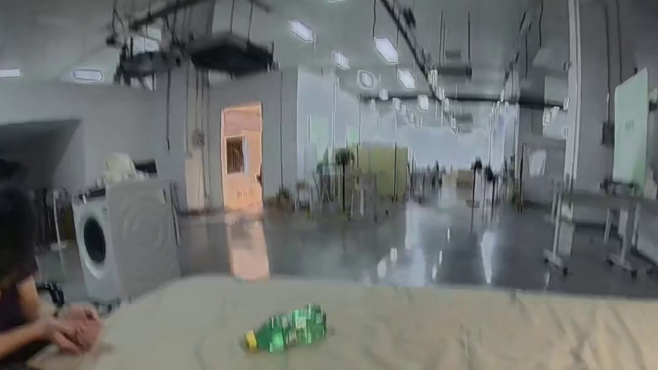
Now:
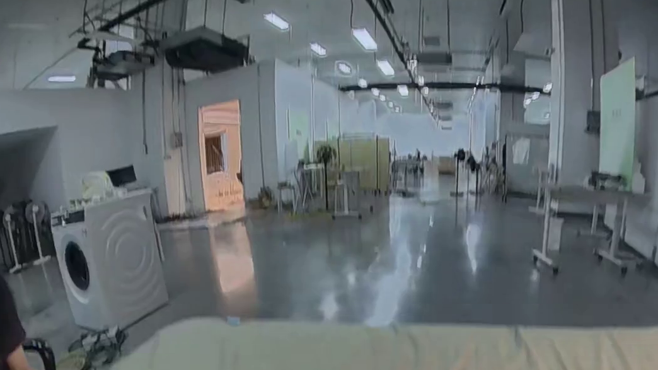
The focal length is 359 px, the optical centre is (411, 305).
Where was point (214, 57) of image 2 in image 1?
[239, 61]
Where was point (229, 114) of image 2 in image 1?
[251, 118]
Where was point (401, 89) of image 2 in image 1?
[421, 100]
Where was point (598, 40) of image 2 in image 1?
[614, 56]
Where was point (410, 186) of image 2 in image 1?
[427, 195]
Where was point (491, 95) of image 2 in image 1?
[510, 110]
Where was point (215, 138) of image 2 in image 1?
[237, 141]
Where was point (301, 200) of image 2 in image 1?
[318, 202]
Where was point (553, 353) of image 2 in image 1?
[547, 309]
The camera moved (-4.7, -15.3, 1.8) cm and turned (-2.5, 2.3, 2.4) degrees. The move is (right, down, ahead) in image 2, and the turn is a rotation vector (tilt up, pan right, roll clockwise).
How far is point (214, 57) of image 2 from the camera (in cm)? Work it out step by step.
Match in image 1: (239, 61)
Lens distortion: too large to triangulate
Depth by eye ≈ 488.1 cm
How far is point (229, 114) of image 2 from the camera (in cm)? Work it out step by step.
Match in image 1: (251, 118)
Lens distortion: too large to triangulate
Depth by eye ≈ 589.9 cm
